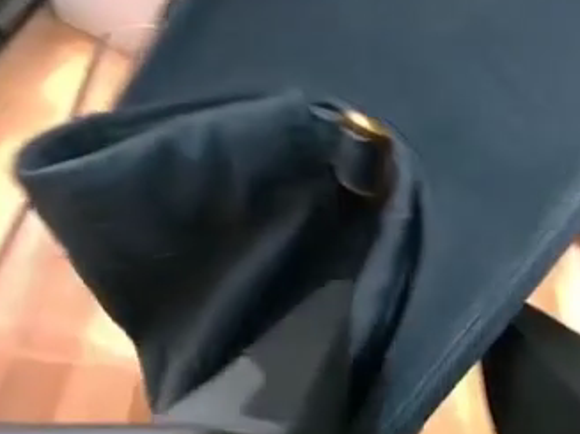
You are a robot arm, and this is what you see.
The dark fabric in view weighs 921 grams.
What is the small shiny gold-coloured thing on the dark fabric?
It looks like a small metal ring or fitting attached to the fabric.
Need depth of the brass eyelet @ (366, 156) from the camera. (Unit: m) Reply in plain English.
The distance from the camera to the brass eyelet @ (366, 156) is 0.113 metres.
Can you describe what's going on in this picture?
A piece of dark bluish fabric is folded over on itself, with a shiny gold-toned fitting near the fold. Beneath it is a warm orange-brown surface, and the picture is a little blurry.
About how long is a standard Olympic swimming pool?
50 metres
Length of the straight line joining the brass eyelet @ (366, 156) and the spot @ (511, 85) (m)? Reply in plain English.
The brass eyelet @ (366, 156) and the spot @ (511, 85) sit about 0.031 metres from each other.
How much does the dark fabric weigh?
921 grams
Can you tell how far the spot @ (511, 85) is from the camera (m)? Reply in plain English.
The camera sees the spot @ (511, 85) at a depth of 0.098 metres.
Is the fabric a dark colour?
Yes, it's dark.
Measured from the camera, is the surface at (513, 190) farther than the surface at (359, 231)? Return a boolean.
false
